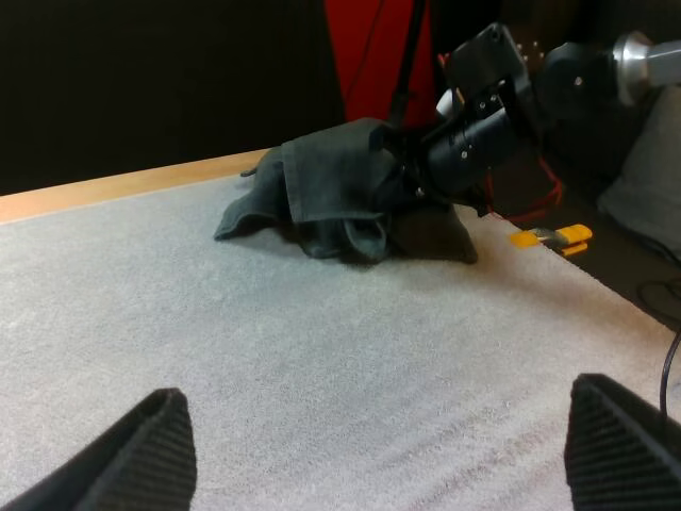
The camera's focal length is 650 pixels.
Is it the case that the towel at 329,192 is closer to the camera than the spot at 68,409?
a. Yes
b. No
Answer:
b. No
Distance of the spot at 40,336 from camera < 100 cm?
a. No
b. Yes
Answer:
b. Yes
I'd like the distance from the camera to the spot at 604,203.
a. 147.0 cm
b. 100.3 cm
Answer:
a. 147.0 cm
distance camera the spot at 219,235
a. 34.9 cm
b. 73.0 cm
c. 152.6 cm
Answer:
b. 73.0 cm
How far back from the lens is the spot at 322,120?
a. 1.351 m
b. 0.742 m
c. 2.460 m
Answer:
a. 1.351 m
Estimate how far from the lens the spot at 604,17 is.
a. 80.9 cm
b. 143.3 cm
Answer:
b. 143.3 cm
